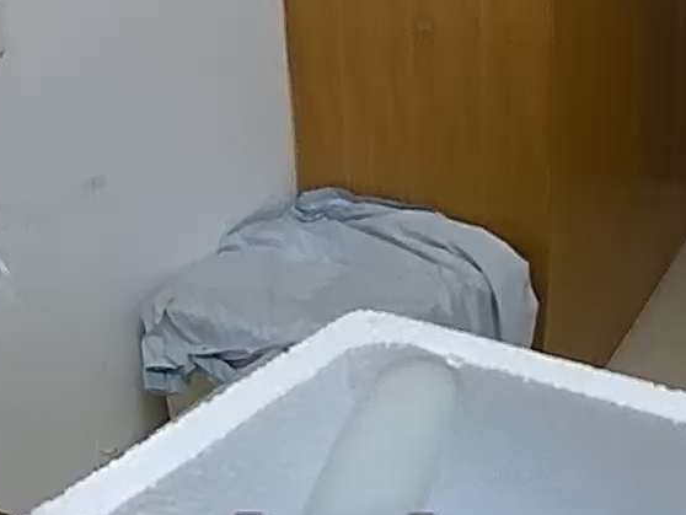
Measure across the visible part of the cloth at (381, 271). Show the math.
True span ≈ 68.0 cm
Opposite edges: (147, 304), (518, 253)
Span in pixels = √((518 − 147)² + (304 − 253)²) = 374 px
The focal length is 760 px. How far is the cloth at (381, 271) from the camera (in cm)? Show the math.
Depth = focal length × true span ÷ span in pixels = 760 × 68.0 ÷ 374 = 138.2 cm
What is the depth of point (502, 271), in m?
1.34
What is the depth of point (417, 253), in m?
1.36
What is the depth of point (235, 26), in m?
1.38
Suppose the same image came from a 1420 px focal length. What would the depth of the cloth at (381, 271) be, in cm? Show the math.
Depth = focal length × true span ÷ span in pixels = 1420 × 68.0 ÷ 374 = 258.2 cm
